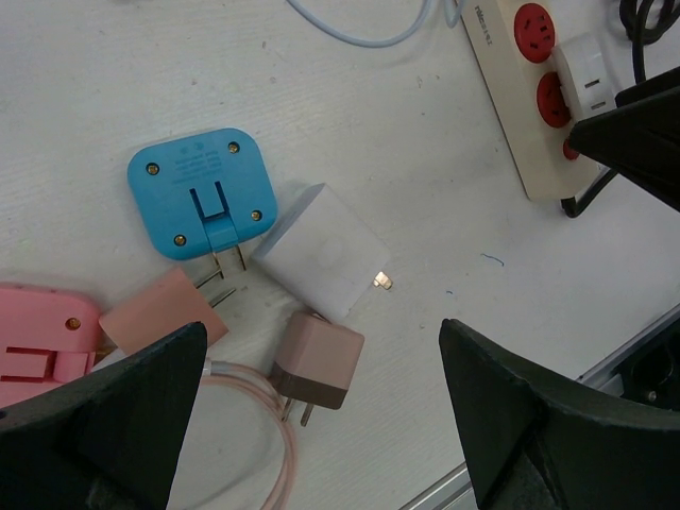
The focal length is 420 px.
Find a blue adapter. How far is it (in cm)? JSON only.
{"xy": [202, 191], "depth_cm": 20.2}
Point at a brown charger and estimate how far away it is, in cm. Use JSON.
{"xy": [313, 367], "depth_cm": 22.2}
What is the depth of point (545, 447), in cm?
7.5
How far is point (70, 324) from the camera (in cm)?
18.7
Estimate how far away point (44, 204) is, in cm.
18.9
